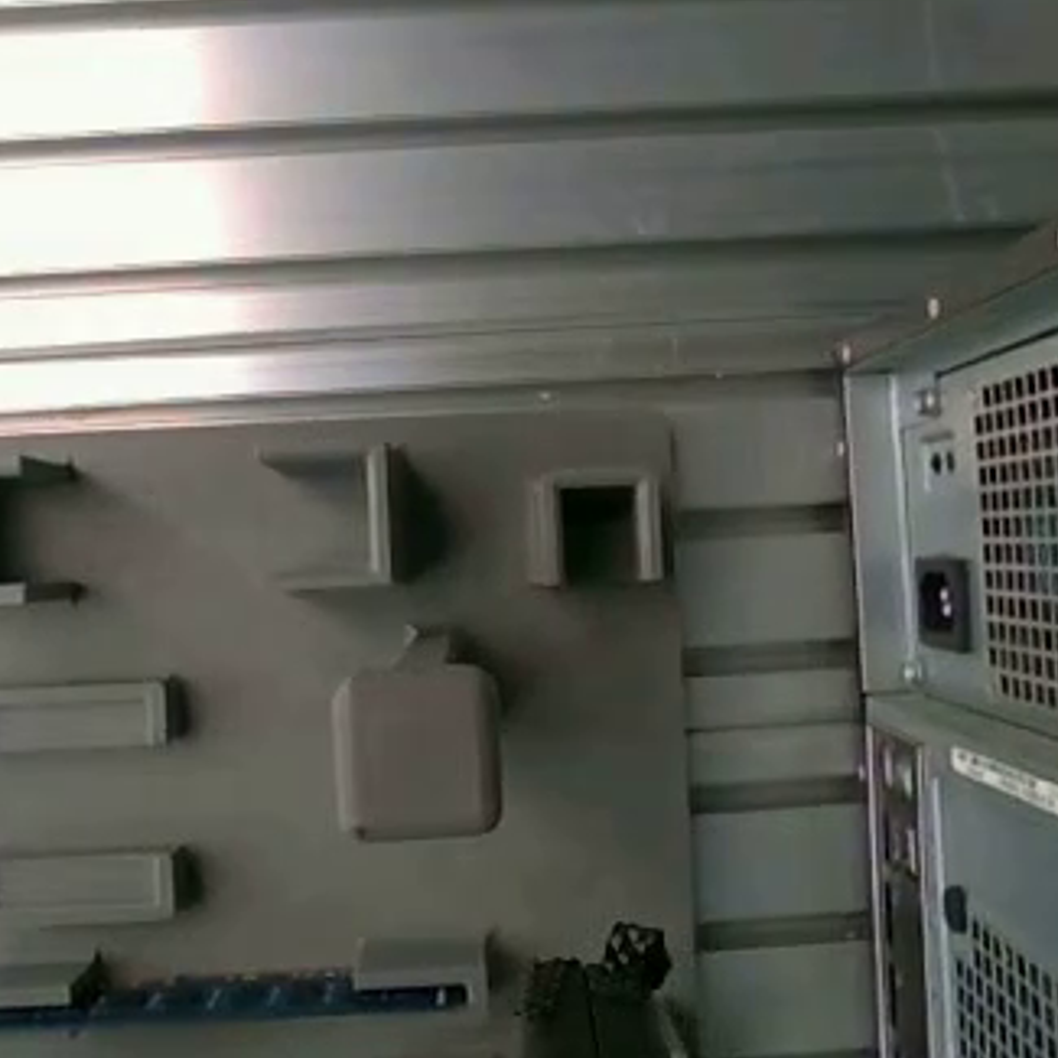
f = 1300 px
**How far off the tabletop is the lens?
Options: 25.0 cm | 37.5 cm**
37.5 cm

